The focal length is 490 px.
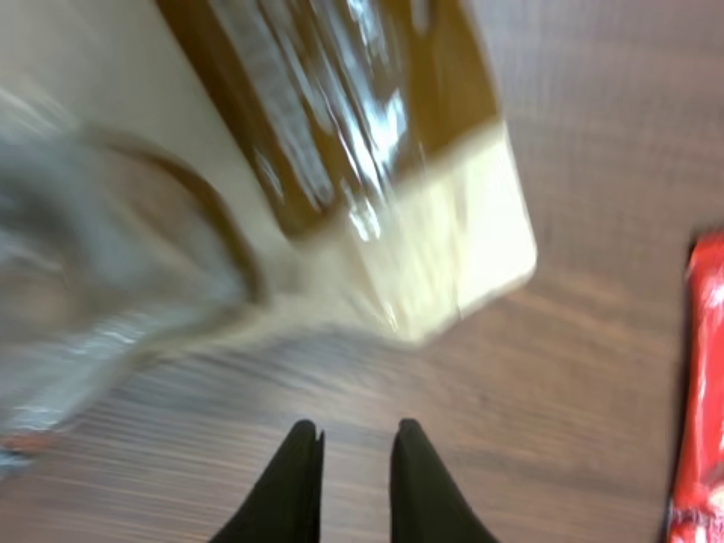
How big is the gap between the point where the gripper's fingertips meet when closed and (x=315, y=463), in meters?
0.021

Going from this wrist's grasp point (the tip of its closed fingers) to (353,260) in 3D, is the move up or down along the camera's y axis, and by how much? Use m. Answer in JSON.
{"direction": "up", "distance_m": 0.037}

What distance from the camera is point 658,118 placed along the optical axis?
0.133 meters

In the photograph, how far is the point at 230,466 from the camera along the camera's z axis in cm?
17.0

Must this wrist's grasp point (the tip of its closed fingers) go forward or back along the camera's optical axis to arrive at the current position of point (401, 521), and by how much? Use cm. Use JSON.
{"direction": "back", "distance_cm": 2.2}

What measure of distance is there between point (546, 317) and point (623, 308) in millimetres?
26

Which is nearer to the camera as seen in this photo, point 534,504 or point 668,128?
point 668,128

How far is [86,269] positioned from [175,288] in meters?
0.025

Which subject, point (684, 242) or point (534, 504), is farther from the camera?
point (534, 504)

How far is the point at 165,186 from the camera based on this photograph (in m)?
0.126

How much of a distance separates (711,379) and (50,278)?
207 millimetres

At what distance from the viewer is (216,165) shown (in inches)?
4.96

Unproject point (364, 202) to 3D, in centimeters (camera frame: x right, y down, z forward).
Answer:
(0.1, -1.9, 13.3)

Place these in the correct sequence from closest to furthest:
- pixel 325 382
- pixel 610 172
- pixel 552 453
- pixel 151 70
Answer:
pixel 151 70 < pixel 610 172 < pixel 325 382 < pixel 552 453

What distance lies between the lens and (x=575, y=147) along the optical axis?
0.134 meters

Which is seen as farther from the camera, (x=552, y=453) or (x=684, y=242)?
(x=552, y=453)

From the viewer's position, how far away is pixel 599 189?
5.51 inches

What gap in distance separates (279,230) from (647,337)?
0.413ft

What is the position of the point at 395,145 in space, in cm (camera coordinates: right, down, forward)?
(0.9, -3.3, 12.8)

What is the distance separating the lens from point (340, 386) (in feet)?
0.525

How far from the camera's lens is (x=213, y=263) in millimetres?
136

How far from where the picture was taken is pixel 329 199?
132 mm

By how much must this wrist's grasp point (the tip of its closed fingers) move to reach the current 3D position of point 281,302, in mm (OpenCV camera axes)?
(-21, -25, 49)

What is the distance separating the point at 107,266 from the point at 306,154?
0.063 meters

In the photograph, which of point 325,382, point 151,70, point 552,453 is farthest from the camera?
point 552,453

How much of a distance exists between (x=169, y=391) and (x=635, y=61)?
0.533 feet

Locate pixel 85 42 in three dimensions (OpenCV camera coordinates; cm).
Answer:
(-6.4, -5.3, 11.1)
